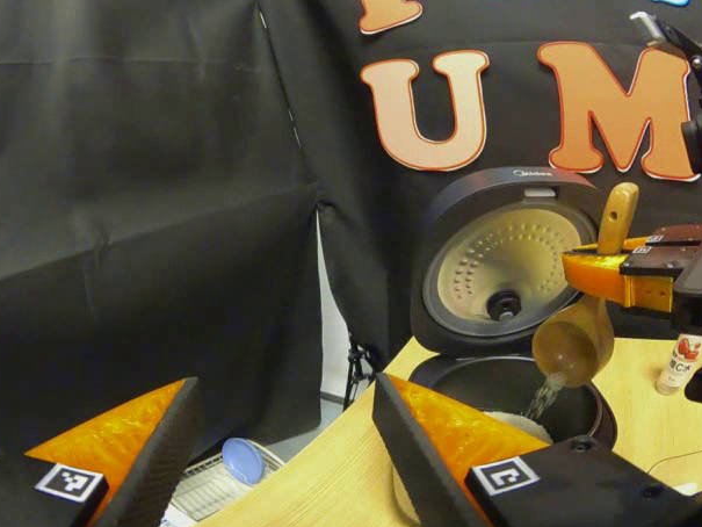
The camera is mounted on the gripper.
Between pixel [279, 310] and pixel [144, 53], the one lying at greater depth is pixel [279, 310].
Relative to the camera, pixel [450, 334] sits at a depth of 17.6 in.
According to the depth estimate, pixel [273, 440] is 51.2 in from the camera.
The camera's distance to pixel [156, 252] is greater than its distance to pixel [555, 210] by 11.1 in.
